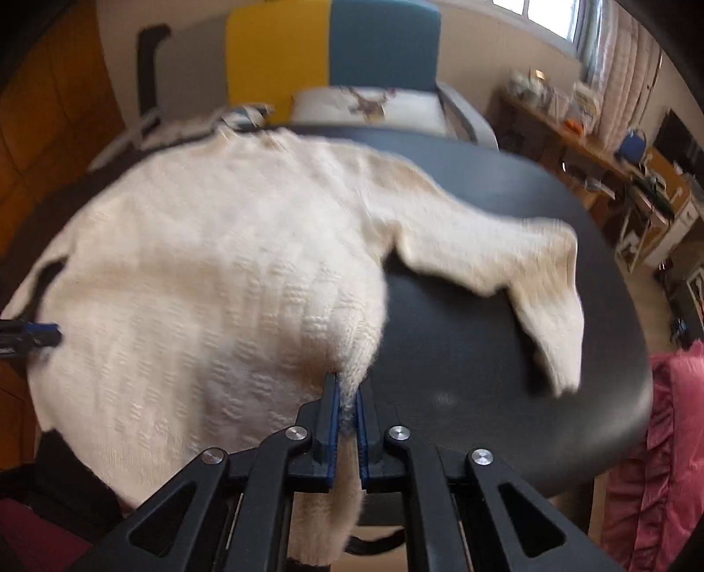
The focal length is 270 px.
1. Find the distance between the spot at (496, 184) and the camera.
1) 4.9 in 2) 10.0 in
2) 10.0 in
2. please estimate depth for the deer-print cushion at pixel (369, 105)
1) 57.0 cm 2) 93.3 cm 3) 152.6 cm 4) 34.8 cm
1) 57.0 cm
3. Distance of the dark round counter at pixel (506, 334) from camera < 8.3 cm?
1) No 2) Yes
1) No
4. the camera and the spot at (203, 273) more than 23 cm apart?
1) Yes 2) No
2) No
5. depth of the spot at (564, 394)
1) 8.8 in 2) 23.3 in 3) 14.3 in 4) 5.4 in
4) 5.4 in
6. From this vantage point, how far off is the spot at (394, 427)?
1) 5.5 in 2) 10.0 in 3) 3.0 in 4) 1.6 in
3) 3.0 in
